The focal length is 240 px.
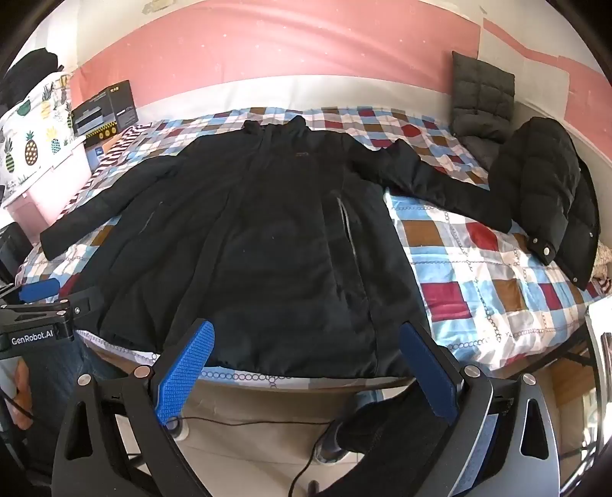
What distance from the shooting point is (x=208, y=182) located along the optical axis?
43.2 cm

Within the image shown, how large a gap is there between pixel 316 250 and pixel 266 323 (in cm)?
11.9

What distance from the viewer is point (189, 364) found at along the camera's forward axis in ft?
0.27

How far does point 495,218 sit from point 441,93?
0.76 meters

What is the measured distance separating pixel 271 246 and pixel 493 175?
2.268ft

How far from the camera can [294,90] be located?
2.656ft

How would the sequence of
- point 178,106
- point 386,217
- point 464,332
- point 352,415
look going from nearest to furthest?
1. point 464,332
2. point 386,217
3. point 352,415
4. point 178,106

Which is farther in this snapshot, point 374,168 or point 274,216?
point 374,168

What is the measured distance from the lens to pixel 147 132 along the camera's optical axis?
76.3cm

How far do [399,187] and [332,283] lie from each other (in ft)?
0.96

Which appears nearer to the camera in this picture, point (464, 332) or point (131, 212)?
point (464, 332)

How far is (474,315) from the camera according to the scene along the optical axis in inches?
10.19

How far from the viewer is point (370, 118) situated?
81.1 cm

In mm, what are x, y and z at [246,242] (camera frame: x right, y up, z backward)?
(-77, 20, -305)

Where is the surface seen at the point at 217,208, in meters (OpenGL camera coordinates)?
(-0.144, 0.081, -0.366)

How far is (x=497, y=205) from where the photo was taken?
0.41 meters

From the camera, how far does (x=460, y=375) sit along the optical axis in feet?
0.21

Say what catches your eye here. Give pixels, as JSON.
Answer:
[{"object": "dark grey quilted cushion", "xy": [482, 95]}]
